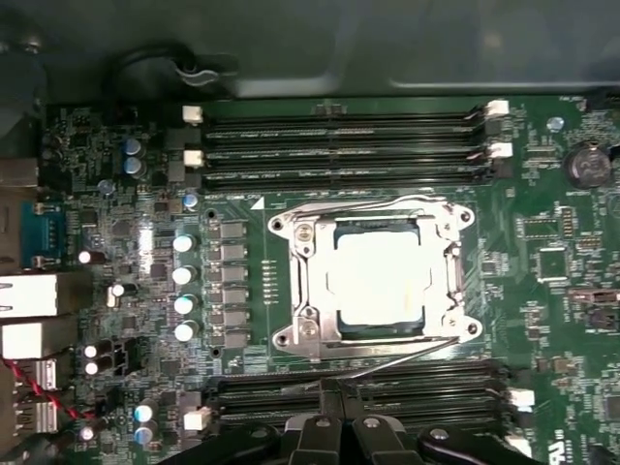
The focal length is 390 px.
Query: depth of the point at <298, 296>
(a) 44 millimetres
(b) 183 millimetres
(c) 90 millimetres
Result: (b) 183 millimetres
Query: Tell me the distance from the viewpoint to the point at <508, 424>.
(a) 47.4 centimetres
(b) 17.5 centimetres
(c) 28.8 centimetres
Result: (b) 17.5 centimetres
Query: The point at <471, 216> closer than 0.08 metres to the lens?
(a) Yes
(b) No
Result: (b) No
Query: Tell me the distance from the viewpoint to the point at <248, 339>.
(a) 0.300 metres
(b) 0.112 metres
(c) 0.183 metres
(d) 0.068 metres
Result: (c) 0.183 metres
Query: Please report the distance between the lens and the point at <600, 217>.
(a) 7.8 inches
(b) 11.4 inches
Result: (a) 7.8 inches
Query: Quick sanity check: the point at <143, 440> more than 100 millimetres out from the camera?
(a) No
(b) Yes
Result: (b) Yes
